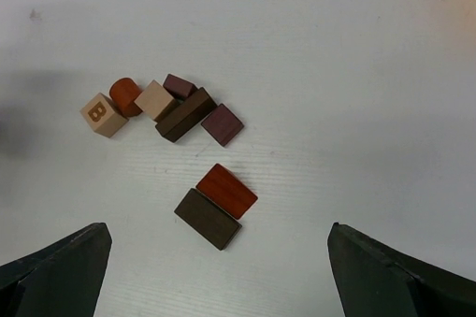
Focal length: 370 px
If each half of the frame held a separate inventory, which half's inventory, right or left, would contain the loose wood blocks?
left
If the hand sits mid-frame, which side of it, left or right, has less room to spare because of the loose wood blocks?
left
